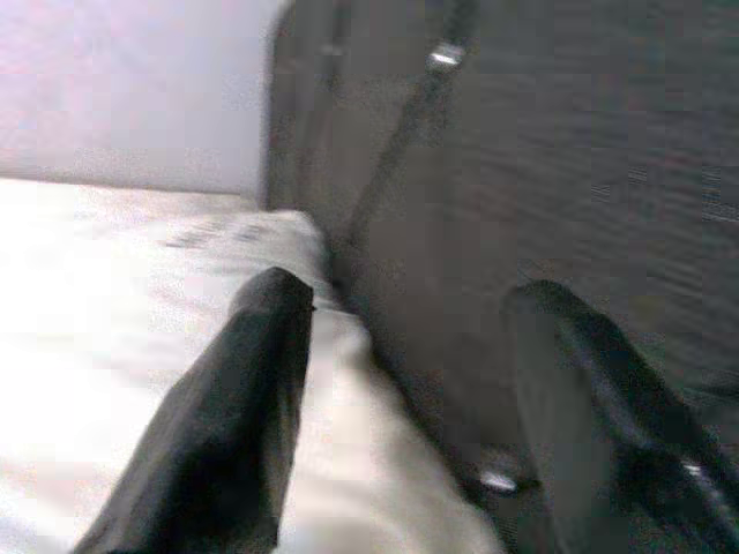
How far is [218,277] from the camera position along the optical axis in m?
0.359

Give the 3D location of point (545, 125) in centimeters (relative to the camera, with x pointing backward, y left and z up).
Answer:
(-19.2, -7.2, 6.1)

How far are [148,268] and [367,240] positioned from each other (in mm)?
170

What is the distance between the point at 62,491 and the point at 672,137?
23.8cm

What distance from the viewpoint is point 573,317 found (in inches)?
3.13

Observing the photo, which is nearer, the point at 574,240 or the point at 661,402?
the point at 661,402

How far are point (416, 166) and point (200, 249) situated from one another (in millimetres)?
204

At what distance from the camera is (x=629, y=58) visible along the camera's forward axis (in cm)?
15.6

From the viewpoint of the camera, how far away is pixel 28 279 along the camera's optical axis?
301mm

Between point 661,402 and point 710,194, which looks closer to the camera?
point 661,402

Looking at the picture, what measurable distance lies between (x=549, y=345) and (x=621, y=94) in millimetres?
120

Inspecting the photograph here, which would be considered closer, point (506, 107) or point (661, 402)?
point (661, 402)

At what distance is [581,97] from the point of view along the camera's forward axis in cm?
17.4

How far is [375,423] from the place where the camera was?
21.6cm

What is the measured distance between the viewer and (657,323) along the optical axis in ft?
0.468

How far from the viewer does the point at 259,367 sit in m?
0.066

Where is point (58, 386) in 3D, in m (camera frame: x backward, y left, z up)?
(-0.224, 0.149, -0.054)

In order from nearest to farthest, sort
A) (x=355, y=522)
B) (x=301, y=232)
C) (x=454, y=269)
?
(x=355, y=522) < (x=454, y=269) < (x=301, y=232)

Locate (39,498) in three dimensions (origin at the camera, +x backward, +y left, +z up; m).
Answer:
(-0.169, 0.119, -0.081)

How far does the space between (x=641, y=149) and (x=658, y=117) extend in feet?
0.034

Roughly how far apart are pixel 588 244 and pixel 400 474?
0.382ft

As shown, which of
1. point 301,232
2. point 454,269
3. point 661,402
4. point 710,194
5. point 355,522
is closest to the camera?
point 661,402

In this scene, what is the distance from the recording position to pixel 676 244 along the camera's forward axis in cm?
13.8
